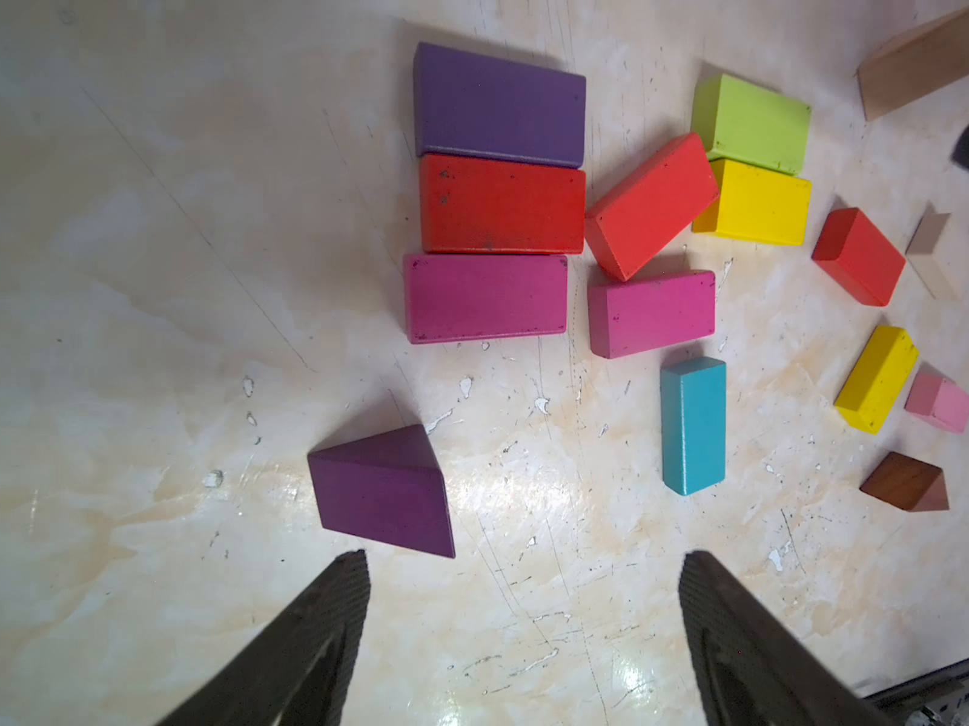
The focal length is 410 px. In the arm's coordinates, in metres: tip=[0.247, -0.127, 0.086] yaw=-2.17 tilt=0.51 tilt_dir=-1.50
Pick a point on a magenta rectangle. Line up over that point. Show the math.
Magenta rectangle: pixel (486, 299)
Where the gripper would land: (442, 451)
Gap right in the picture ≈ 0.015 m
Gap up in the picture ≈ 0.058 m
Picture right, in the arm's axes = (cos(yaw), sin(yaw)) = (cos(-2.17), sin(-2.17)) = (-0.564, -0.826)
Picture up, in the arm's axes = (-sin(yaw), cos(yaw)) = (0.826, -0.564)
Move = gap right · picture right + gap up · picture up = 0.015 · (-0.564, -0.826) + 0.058 · (0.826, -0.564) = (0.039, -0.045) m
New position = tip + move = (0.247, -0.127) + (0.039, -0.045) = (0.286, -0.172) m
Distance to move = √(0.039² + (-0.045)²) = 0.060 m
Already lined up (within 0.02 m)? 0.060 ≥ 0.02, so no
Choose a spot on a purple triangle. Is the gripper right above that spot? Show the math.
Purple triangle: pixel (381, 489)
Where the gripper would land: (442, 451)
Gap right in the picture ≈ -0.026 m
Gap up in the picture ≈ 0.001 m
Picture right, in the arm's axes = (cos(yaw), sin(yaw)) = (cos(-2.17), sin(-2.17)) = (-0.564, -0.826)
Picture up, in the arm's axes = (-sin(yaw), cos(yaw)) = (0.826, -0.564)
Move = gap right · picture right + gap up · picture up = -0.026 · (-0.564, -0.826) + 0.001 · (0.826, -0.564) = (0.015, 0.021) m
New position = tip + move = (0.247, -0.127) + (0.015, 0.021) = (0.262, -0.106) m
Distance to move = √(0.015² + 0.021²) = 0.026 m
Lined up (within 0.02 m)? 0.026 ≥ 0.02, so no
